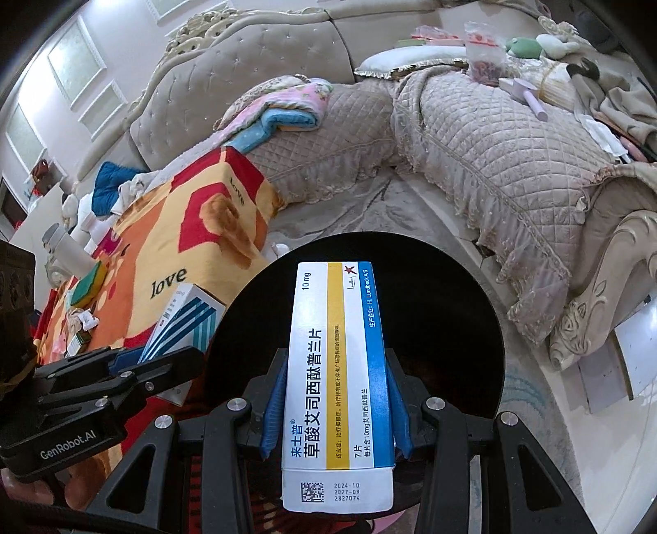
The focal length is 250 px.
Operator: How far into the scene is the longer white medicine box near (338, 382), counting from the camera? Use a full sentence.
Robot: Relative to the camera, the longer white medicine box near (338, 382) sits at a depth of 3.8 in.
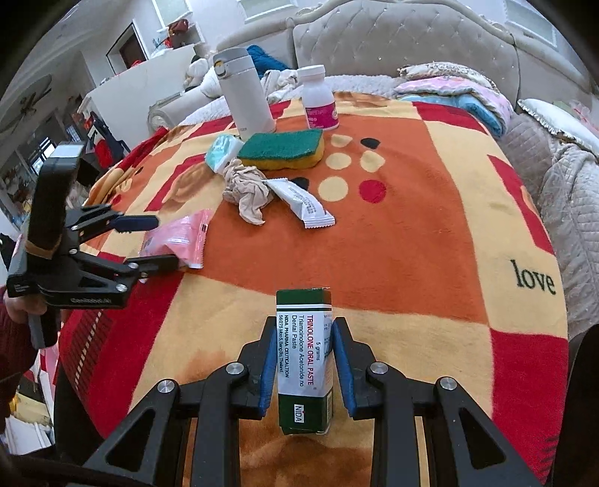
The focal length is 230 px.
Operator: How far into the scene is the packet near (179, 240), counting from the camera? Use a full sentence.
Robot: Relative to the camera, the packet near (179, 240) sits at a depth of 7.6 in.
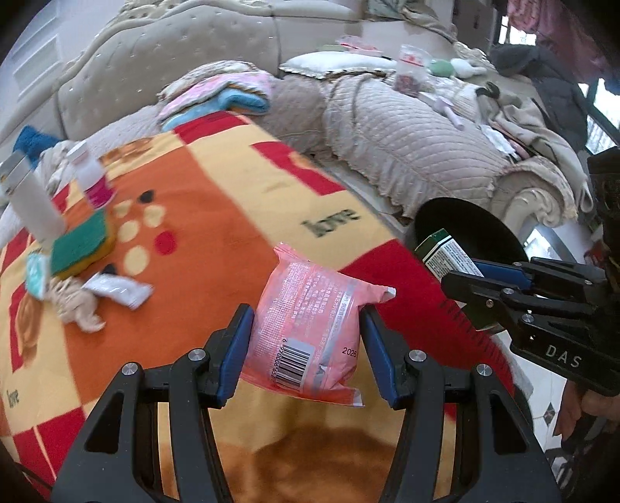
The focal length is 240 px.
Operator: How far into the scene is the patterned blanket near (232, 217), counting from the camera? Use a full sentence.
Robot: Relative to the camera, the patterned blanket near (232, 217) sits at a depth of 9.1 in.
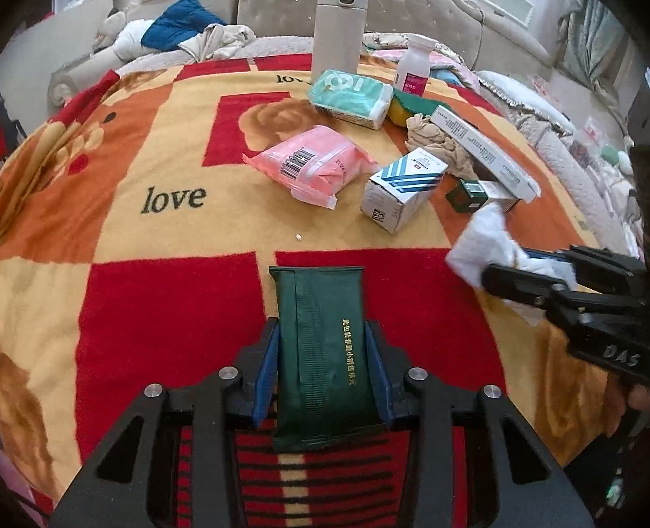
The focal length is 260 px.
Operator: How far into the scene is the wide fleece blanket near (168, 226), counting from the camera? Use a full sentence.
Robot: Relative to the camera, the wide fleece blanket near (168, 226) sits at a depth of 5.9 in.
